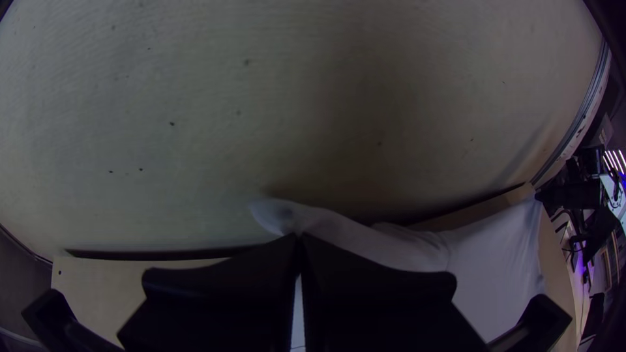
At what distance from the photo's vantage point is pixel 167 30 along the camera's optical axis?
7.8 centimetres

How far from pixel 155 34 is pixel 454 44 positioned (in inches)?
7.42

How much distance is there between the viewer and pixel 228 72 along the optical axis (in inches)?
4.21

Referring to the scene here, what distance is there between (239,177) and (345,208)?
0.426 ft

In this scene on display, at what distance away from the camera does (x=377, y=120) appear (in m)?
0.159

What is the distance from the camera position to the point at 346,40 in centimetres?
10.7

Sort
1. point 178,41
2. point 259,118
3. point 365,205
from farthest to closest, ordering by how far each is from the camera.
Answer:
point 365,205 > point 259,118 > point 178,41

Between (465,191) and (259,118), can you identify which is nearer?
(259,118)

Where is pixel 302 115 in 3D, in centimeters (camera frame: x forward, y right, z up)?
(14.1, 0.2, 4.1)

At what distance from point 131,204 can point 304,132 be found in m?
0.167

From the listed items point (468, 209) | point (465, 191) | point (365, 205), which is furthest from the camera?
point (468, 209)

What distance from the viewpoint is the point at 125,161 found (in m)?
0.129

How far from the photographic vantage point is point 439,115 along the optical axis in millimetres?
167

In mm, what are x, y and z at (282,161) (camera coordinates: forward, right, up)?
(172, -12, 13)

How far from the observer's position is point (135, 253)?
0.757 feet

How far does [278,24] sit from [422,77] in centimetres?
10.9

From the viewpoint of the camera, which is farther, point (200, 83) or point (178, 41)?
point (200, 83)

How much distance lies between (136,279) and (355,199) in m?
0.278

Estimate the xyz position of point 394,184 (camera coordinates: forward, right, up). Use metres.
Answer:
(0.235, 0.106, -0.006)

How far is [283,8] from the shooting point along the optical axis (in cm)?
8.6

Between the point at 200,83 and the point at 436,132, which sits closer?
the point at 200,83

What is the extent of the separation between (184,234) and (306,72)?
20.7cm

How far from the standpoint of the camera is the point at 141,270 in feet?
0.683
